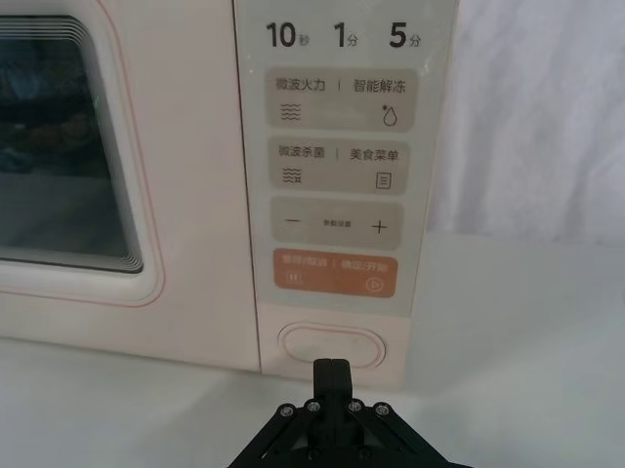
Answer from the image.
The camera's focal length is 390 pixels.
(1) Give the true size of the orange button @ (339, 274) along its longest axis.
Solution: 58mm.
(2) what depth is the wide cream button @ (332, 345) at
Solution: 204mm.
